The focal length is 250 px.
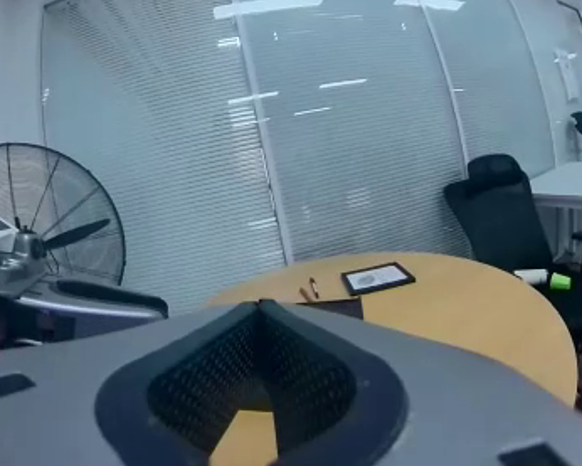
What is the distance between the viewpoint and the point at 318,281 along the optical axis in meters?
0.903

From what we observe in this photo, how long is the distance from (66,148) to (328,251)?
134.8 centimetres

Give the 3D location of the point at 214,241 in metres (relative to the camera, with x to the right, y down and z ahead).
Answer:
(-0.337, 0.044, 1.104)

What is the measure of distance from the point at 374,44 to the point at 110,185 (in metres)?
1.461

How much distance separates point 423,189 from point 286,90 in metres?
0.837

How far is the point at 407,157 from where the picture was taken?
1182 mm

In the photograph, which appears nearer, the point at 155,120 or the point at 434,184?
the point at 155,120

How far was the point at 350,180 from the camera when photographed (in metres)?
1.156

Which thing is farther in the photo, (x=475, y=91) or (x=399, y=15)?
(x=475, y=91)

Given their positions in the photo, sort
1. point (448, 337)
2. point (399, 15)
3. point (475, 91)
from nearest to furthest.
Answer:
point (448, 337) < point (399, 15) < point (475, 91)

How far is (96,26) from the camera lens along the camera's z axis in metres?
0.763

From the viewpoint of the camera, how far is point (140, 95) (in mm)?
899

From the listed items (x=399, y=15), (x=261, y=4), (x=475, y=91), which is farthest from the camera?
(x=475, y=91)

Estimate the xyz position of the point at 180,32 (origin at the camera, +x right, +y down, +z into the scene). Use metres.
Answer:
(-0.498, -0.910, 0.867)

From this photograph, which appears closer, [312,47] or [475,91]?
[312,47]

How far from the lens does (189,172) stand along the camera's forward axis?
3.343 ft

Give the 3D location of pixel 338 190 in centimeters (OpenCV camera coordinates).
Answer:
(22.2, -18.8, 115.6)

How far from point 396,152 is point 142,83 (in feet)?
4.110

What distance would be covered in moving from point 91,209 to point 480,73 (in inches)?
83.76

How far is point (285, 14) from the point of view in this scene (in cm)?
93.4

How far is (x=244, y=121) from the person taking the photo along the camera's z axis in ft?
3.340

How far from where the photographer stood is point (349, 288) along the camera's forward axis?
2.607ft

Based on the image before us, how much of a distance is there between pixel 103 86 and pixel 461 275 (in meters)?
1.592
